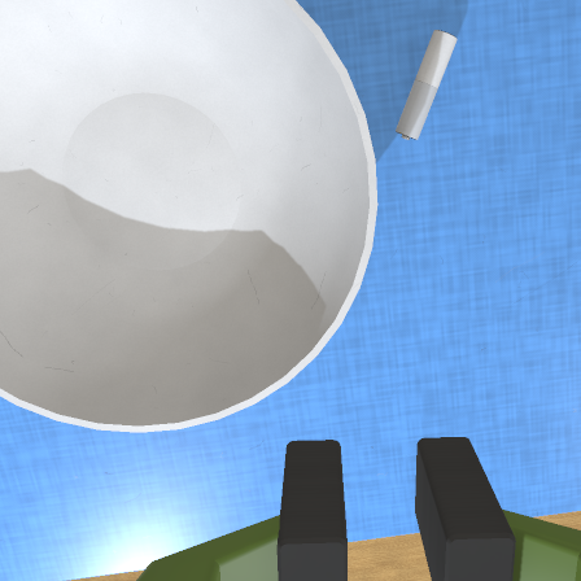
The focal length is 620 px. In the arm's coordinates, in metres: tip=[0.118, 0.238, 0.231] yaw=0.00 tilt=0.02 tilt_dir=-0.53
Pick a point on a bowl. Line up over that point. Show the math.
Bowl: at (156, 178)
Where the gripper would land: (338, 273)
Gap right in the picture ≈ -0.077 m
Gap up in the picture ≈ 0.034 m
Picture right, in the arm's axes = (cos(yaw), sin(yaw)) = (cos(0.00), sin(0.00)) = (1.000, 0.000)
Picture up, in the arm's axes = (-sin(yaw), cos(yaw)) = (0.000, 1.000)
Move = gap right * picture right + gap up * picture up = -0.077 * (1.000, 0.000) + 0.034 * (0.000, 1.000) = (-0.077, 0.034) m
Target = tip + move = (0.118, 0.238) + (-0.077, 0.034) = (0.041, 0.272) m
Length of the move = sqrt((-0.077)^2 + 0.034^2) = 0.084 m
Lined up already (within 0.02 m)? 0.084 >= 0.02, so no
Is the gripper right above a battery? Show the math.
Battery: at (426, 84)
Where the gripper would land: (338, 273)
Gap right in the picture ≈ 0.039 m
Gap up in the picture ≈ 0.072 m
Picture right, in the arm's axes = (cos(yaw), sin(yaw)) = (cos(0.00), sin(0.00)) = (1.000, 0.000)
Picture up, in the arm's axes = (-sin(yaw), cos(yaw)) = (0.000, 1.000)
Move = gap right * picture right + gap up * picture up = 0.039 * (1.000, 0.000) + 0.072 * (0.000, 1.000) = (0.039, 0.072) m
Target = tip + move = (0.118, 0.238) + (0.039, 0.072) = (0.157, 0.310) m
Length of the move = sqrt(0.039^2 + 0.072^2) = 0.082 m
Lined up (within 0.02 m)? 0.082 >= 0.02, so no
